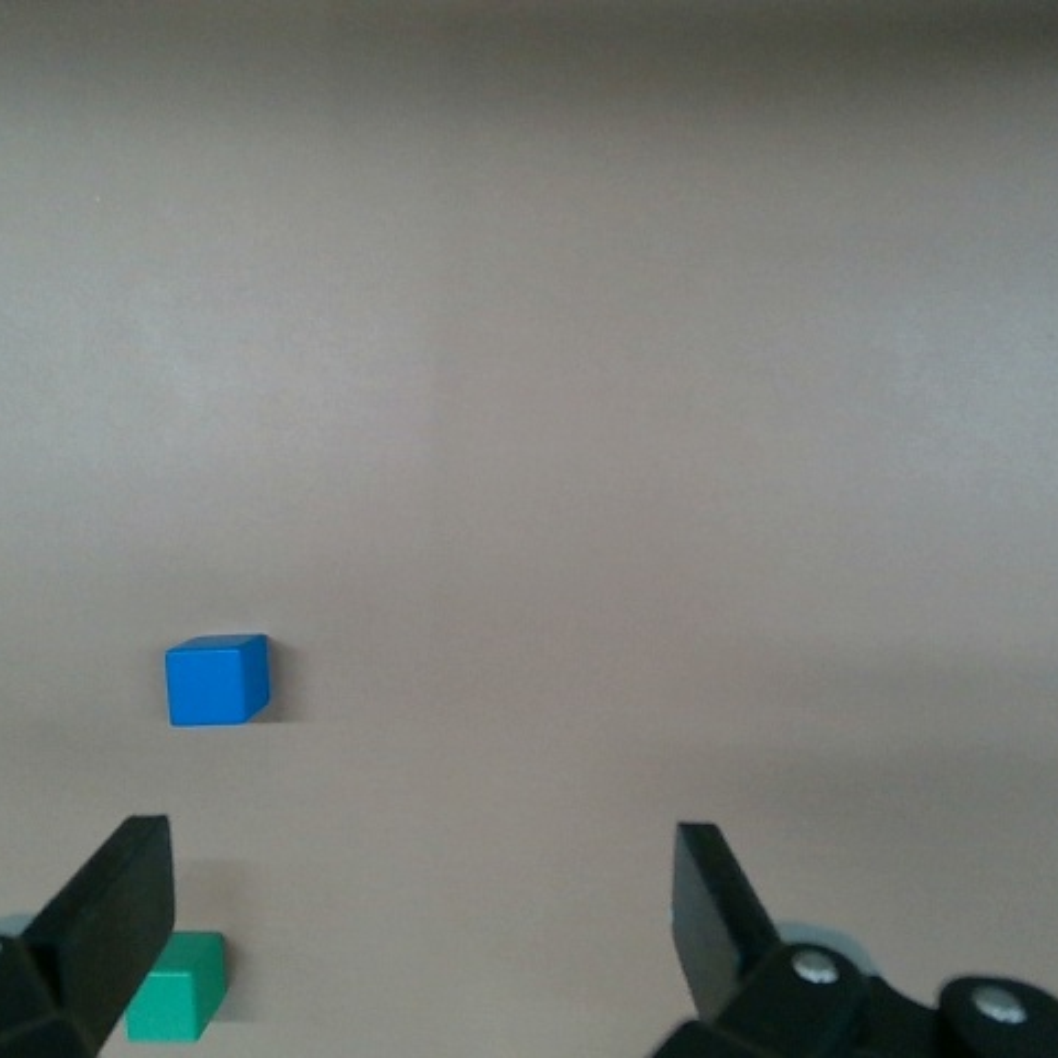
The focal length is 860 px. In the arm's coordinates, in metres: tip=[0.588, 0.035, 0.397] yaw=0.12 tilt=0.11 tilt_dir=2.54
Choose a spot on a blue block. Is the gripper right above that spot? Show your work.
Blue block: at (214, 673)
Spot straight below the gripper: (518, 597)
Offset right in the picture ≈ -0.185 m
Offset up in the picture ≈ -0.040 m
Picture right, in the arm's axes = (cos(yaw), sin(yaw)) = (cos(0.12), sin(0.12)) = (0.993, 0.120)
Picture up, in the arm's axes = (-sin(yaw), cos(yaw)) = (-0.120, 0.993)
Move = offset right × picture right + offset up × picture up = -0.185 × (0.993, 0.120) + (-0.040) × (-0.120, 0.993) = (-0.179, -0.062) m
Target = tip + move = (0.588, 0.035) + (-0.179, -0.062) = (0.409, -0.027) m
Length of the move = √((-0.179)² + (-0.062)²) = 0.189 m
Lined up (within 0.02 m)? 0.189 ≥ 0.02, so no
